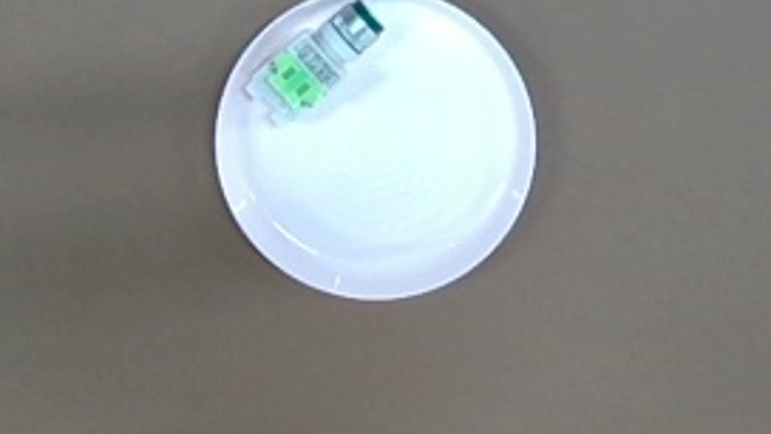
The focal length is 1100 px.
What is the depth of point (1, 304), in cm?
67.4
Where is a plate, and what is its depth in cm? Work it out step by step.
Pixel: (384, 194)
Endpoints: (216, 143), (534, 143)
Span in pixels = 534 − 216 = 318 px
Real span ≈ 18.4 cm
Depth = focal length × real span ÷ span in pixels = 1100 × 18.4 ÷ 318 = 63.6 cm
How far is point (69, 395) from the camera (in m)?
0.682
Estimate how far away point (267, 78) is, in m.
0.623
